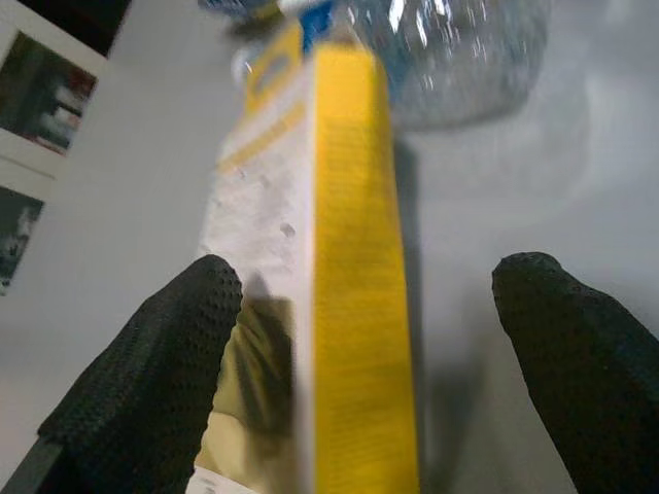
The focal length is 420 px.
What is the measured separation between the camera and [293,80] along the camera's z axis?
12.8cm

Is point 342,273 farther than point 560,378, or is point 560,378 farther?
point 342,273

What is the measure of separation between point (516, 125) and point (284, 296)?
0.082 metres

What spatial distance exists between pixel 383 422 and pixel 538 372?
0.130 ft

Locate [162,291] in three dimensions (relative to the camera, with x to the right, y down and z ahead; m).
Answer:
(-0.036, 0.010, 0.087)

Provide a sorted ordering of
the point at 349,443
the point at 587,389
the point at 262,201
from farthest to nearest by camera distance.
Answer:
the point at 262,201 → the point at 349,443 → the point at 587,389

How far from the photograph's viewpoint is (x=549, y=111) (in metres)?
0.115

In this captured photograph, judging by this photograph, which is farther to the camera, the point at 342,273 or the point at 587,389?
the point at 342,273

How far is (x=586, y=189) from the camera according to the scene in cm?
10.3

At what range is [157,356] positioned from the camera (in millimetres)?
64

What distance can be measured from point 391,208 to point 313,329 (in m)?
0.043

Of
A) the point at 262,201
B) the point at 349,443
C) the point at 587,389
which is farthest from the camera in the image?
the point at 262,201

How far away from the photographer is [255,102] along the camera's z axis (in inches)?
6.61

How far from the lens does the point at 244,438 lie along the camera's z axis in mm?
109

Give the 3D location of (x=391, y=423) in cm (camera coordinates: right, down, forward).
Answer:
(1.4, 4.3, 10.2)

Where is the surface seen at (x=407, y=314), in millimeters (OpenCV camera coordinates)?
(21, 20, 121)

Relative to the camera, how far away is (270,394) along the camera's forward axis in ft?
0.349

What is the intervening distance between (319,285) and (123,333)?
0.144 feet

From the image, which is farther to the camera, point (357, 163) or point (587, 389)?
point (357, 163)

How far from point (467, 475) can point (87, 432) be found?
8.1cm

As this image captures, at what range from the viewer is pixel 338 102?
121 mm

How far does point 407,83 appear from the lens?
0.458ft

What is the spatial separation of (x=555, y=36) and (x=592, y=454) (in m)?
0.110
